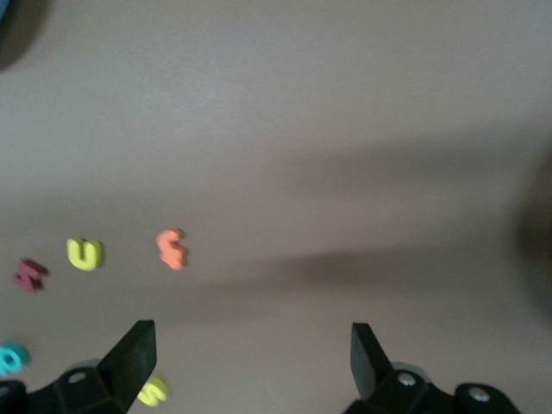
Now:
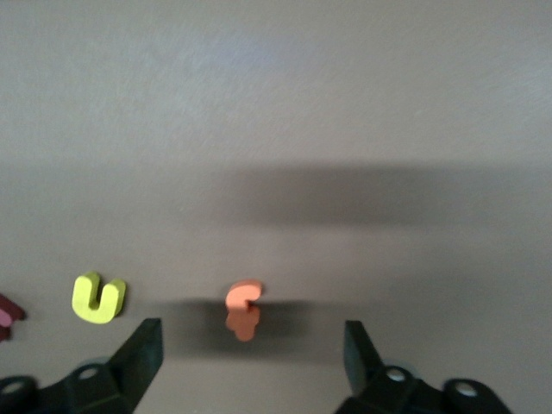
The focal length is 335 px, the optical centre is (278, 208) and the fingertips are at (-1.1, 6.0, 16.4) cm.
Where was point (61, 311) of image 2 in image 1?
[66, 265]
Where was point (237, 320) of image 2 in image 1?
[167, 255]
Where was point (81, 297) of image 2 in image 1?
[73, 253]
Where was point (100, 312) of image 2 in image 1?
[87, 263]
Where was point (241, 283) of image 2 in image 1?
[165, 230]
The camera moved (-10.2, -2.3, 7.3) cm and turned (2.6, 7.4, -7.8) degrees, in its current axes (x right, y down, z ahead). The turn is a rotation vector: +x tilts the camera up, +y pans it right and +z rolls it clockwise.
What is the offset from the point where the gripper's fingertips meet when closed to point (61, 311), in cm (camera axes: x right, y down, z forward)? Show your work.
Same point in image 1: (66, 265)
Lens distortion: small
Without the rotation = (66, 265) rotated by (-2.6, -7.4, 7.8) degrees = (-10, 252)
Parallax in x = -10 - 61 = -71 px
Pixels from centre = -10 - 278 = -288 px
Depth = (focal length × move right - pixels from centre × move ahead) / parallax = (335 × (-10.2) - (-288) × 7.3) / (-71) = (-3417 - (-2102.4)) / (-71) = -1314.6 / (-71) = 18.5 cm
Right of the camera ≈ -12.1 cm
Down from the camera ≈ 5.8 cm
Offset = (right, down, depth) - fingertips = (-12.1, 5.8, 18.5) - (-1.1, 6.0, 16.4) = (-11.0, -0.2, 2.1) cm
Would the fingertips close on that exact spot? no
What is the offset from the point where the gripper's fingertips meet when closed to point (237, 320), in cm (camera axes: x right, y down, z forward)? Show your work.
Same point in image 1: (167, 255)
Lens distortion: small
Without the rotation = (167, 255) rotated by (-2.6, -7.4, 7.8) degrees = (109, 254)
Parallax in x = 109 - 237 = -128 px
Pixels from centre = 109 - 278 = -169 px
Depth = (focal length × move right - pixels from centre × move ahead) / parallax = (335 × (-10.2) - (-169) × 7.3) / (-128) = (-3417 - (-1233.7)) / (-128) = -2183.3 / (-128) = 17.1 cm
Right of the camera = (x - centre x) × depth / focal length = (237 - 278) × 17.1 / 335 = -2.1 cm
Down from the camera = (y - centre y) × depth / focal length = (320 - 208) × 17.1 / 335 = 5.7 cm
Offset = (right, down, depth) - fingertips = (-2.1, 5.7, 17.1) - (-1.1, 6.0, 16.4) = (-1.0, -0.3, 0.7) cm
Would the fingertips close on that exact spot? maybe
